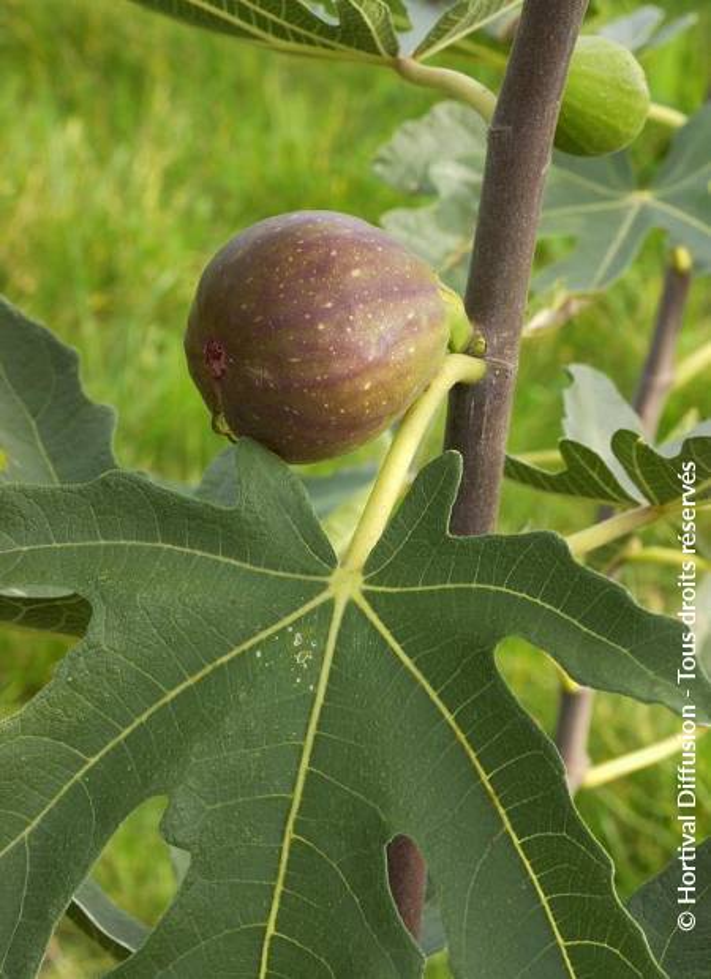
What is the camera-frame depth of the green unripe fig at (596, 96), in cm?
52.6
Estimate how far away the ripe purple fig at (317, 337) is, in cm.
48.0
